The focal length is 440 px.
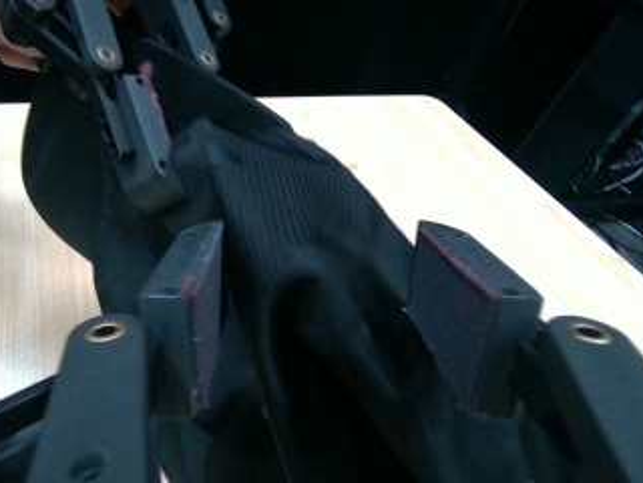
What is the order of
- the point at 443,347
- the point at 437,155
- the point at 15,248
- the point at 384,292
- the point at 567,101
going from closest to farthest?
the point at 443,347 → the point at 384,292 → the point at 15,248 → the point at 437,155 → the point at 567,101

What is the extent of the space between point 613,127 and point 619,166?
0.395m

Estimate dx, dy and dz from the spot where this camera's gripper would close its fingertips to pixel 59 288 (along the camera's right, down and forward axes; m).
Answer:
(-0.182, 0.027, 0.177)

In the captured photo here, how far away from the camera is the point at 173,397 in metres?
0.071

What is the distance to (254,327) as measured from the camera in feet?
0.342

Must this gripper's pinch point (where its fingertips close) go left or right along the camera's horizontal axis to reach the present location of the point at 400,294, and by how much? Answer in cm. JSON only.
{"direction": "right", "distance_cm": 2.2}

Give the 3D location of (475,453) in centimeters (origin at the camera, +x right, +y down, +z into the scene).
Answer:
(3.2, 4.5, 9.5)

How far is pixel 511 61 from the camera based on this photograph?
143.1 centimetres

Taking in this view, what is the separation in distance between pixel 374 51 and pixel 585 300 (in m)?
1.067

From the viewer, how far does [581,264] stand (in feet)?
1.484

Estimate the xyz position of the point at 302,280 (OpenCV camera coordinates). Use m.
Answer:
(-0.005, 0.009, 0.105)

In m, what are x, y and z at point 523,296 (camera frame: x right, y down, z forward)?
(0.033, 0.009, 0.075)

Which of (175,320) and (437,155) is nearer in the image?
(175,320)

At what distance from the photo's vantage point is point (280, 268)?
104 mm

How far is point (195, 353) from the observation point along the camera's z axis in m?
0.073

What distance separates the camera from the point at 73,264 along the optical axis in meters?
0.306

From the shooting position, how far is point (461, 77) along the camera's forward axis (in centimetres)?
138.4

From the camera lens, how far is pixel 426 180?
495 millimetres

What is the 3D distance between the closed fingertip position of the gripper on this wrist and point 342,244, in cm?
0.9

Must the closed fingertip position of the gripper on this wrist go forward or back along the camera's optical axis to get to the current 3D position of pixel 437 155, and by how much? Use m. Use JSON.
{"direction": "forward", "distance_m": 0.424}

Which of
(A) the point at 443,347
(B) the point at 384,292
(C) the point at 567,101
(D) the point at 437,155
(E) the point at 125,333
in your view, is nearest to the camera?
(E) the point at 125,333

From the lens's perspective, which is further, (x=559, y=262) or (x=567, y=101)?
(x=567, y=101)

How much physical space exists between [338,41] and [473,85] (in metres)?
0.466

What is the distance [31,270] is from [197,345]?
11.34 inches

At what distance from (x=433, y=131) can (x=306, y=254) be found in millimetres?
515

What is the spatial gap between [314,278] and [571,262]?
16.71 inches
